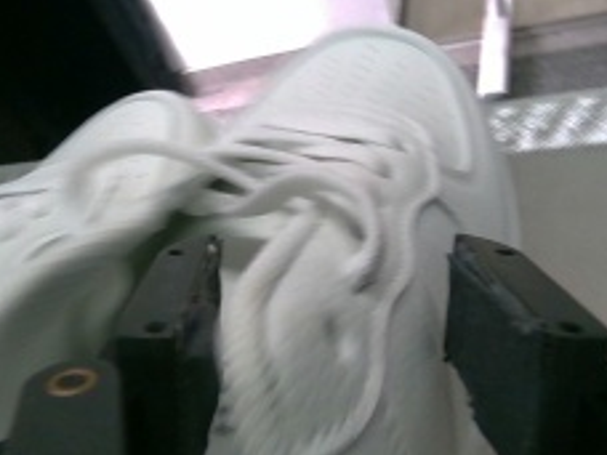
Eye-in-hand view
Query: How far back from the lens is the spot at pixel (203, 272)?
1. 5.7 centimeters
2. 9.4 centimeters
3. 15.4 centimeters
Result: 2. 9.4 centimeters
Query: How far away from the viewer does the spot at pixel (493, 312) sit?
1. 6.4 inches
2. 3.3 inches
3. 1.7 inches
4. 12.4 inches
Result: 2. 3.3 inches
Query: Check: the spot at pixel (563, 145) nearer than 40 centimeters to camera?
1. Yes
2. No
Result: 1. Yes
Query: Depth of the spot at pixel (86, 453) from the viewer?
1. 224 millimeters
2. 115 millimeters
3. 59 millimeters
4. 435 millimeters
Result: 3. 59 millimeters
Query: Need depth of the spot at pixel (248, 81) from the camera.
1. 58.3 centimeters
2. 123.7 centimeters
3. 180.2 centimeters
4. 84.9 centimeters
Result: 3. 180.2 centimeters
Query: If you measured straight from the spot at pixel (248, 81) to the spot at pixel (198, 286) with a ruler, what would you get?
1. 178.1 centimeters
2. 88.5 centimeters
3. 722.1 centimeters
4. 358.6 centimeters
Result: 1. 178.1 centimeters
